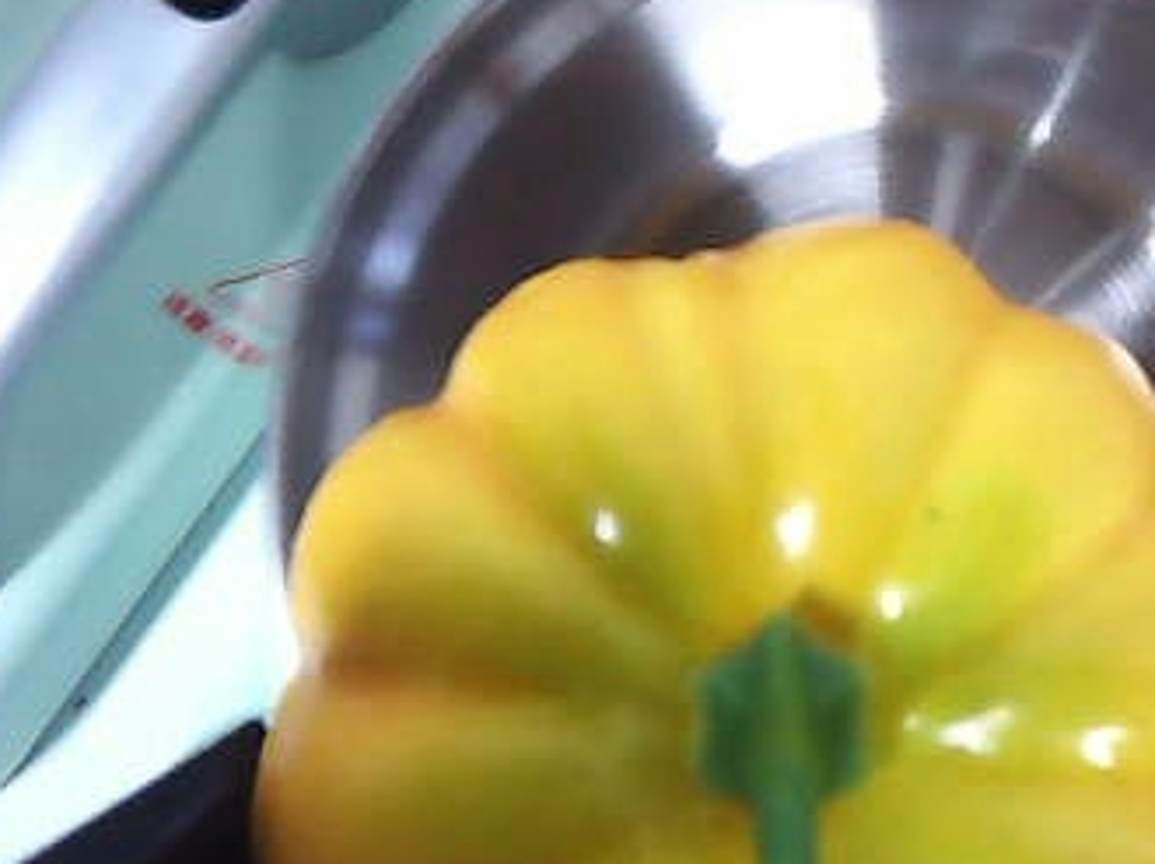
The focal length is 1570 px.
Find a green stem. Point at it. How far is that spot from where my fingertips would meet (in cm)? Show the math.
Where the fingertips would meet: pixel (775, 768), depth ≈ 12.3 cm
Green stem: pixel (778, 701), depth ≈ 10.2 cm
Forward = object depth - fingertip depth = 10.2 - 12.3 = -2.1 cm
Right of the fingertips ≈ 0.0 cm
Down from the fingertips ≈ -0.9 cm
Distance = √(forward² + right² + down²) = √((-2.1)² + 0.0² + (-0.9)²) = 2.3 cm
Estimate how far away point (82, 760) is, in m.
0.284
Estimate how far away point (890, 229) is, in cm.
12.1
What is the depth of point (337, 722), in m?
0.107
